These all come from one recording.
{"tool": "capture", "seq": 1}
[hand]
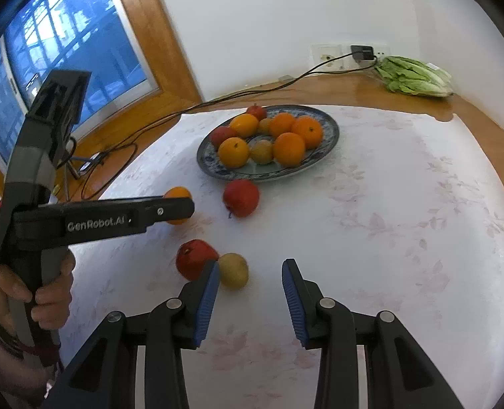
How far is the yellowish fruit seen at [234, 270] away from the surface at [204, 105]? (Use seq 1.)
Roughly 48.8 cm
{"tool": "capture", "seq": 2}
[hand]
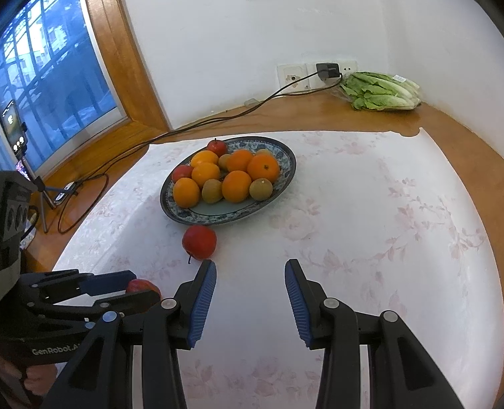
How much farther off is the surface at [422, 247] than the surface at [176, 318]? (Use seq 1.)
Roughly 4.6 cm
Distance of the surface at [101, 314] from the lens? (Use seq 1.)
Roughly 14.3 cm
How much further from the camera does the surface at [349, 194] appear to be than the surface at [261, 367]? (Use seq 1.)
Roughly 7.1 cm
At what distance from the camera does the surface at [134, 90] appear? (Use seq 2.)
Roughly 41.1 cm
